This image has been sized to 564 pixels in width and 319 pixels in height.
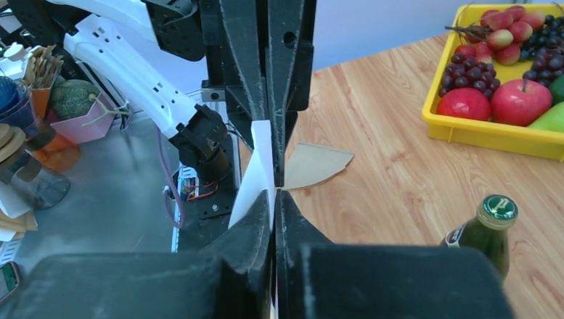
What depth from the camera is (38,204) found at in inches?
25.66

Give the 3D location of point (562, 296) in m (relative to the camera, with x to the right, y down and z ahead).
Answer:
(0.325, 0.159, 0.364)

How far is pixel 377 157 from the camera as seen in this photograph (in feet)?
1.819

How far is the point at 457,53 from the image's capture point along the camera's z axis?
63.0 centimetres

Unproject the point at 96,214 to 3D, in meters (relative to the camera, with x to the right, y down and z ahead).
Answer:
(-0.374, 0.112, 0.616)

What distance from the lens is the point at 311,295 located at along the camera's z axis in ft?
0.104

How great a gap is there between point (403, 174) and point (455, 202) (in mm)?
88

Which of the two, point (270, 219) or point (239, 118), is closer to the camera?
point (270, 219)

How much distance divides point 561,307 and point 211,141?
0.498m

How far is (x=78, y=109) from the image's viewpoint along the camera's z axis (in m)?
0.728

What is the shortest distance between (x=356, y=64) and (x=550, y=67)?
35.9cm

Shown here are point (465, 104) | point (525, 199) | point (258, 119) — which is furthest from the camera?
point (465, 104)

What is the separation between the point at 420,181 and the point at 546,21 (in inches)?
17.12

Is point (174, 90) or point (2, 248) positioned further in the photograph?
point (2, 248)

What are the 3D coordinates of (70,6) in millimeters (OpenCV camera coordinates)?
(-274, -198, 393)

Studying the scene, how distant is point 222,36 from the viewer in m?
0.191

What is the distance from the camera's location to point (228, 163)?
0.588 metres

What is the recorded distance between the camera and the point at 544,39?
0.599 metres

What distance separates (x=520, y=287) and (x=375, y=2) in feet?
2.050

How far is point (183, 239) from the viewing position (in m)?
0.527

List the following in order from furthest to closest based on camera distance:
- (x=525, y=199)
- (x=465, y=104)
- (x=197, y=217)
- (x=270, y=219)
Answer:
1. (x=197, y=217)
2. (x=465, y=104)
3. (x=525, y=199)
4. (x=270, y=219)

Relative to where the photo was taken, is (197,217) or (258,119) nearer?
(258,119)

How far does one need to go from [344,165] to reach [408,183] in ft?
0.359
